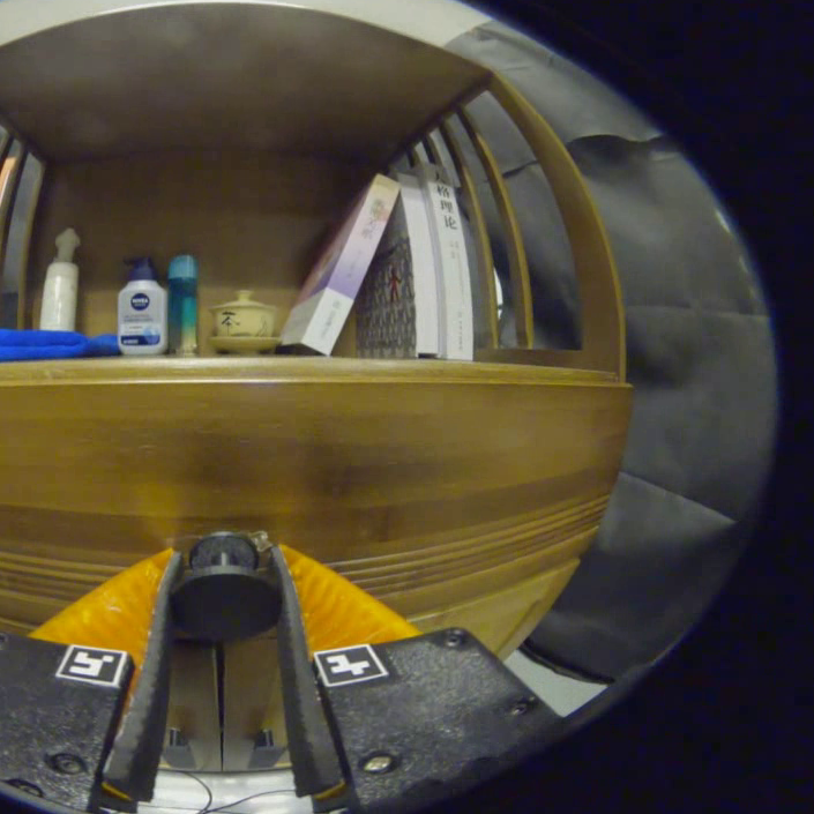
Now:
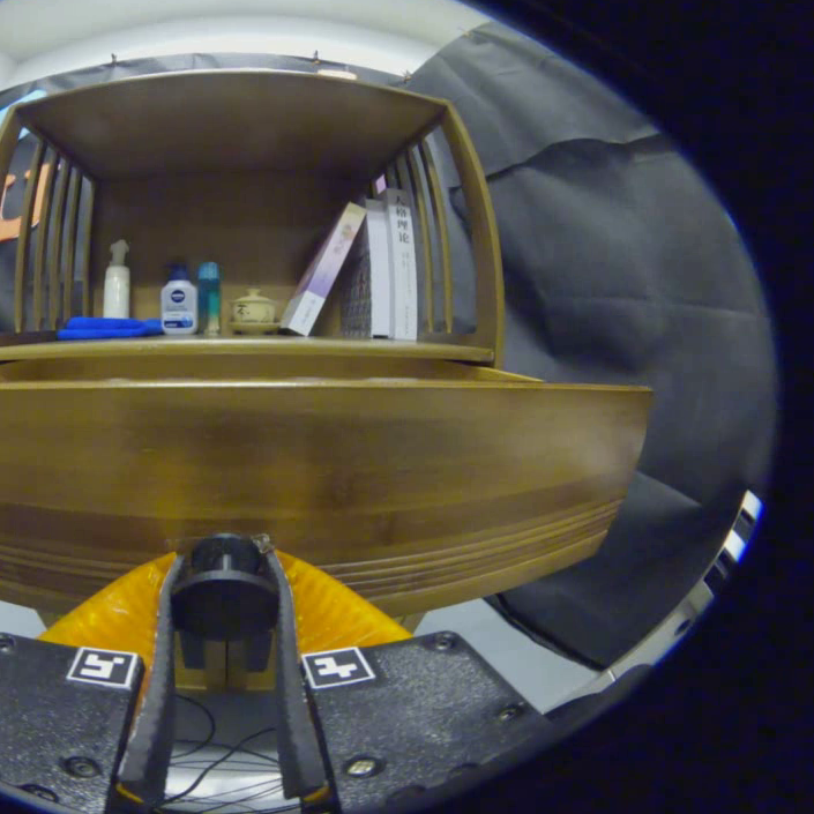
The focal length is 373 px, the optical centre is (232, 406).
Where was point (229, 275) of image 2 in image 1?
[209, 275]
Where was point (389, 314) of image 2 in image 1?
[438, 322]
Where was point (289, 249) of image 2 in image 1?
[289, 245]
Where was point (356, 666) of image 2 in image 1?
on the gripper
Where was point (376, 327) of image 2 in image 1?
[422, 341]
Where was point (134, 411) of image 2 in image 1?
moved
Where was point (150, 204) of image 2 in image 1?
[111, 189]
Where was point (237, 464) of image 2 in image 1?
moved
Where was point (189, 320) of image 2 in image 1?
[156, 334]
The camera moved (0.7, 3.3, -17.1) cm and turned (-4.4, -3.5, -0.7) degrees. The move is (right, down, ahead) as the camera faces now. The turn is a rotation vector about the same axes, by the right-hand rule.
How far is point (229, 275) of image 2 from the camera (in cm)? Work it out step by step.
Same point in image 1: (209, 275)
Lens distortion: too large to triangulate
Estimated depth ≈ 61.6 cm
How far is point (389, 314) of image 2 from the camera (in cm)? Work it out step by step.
Same point in image 1: (438, 322)
Lens distortion: too large to triangulate
Estimated depth ≈ 47.1 cm
